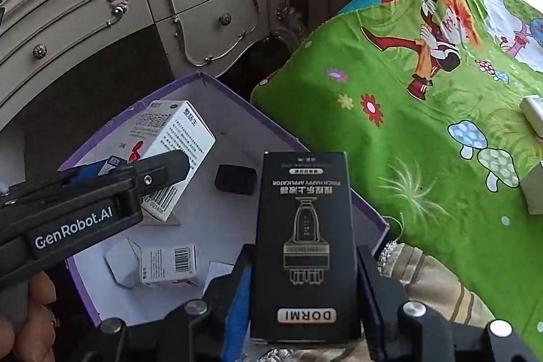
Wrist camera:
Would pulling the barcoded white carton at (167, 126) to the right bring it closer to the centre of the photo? yes
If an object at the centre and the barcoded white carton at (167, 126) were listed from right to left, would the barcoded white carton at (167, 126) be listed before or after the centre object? after
